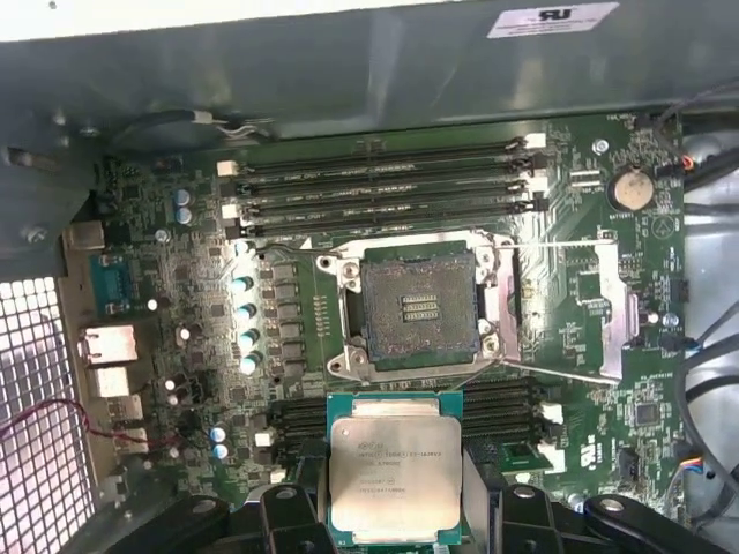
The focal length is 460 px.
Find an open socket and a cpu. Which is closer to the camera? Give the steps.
Open socket: pixel (418, 308), depth ≈ 24.1 cm
Cpu: pixel (396, 469), depth ≈ 14.5 cm
Depths: 14.5 < 24.1
Closer to the camera: cpu
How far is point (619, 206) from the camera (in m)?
0.236
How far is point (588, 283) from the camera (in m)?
0.244
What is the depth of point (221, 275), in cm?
23.9
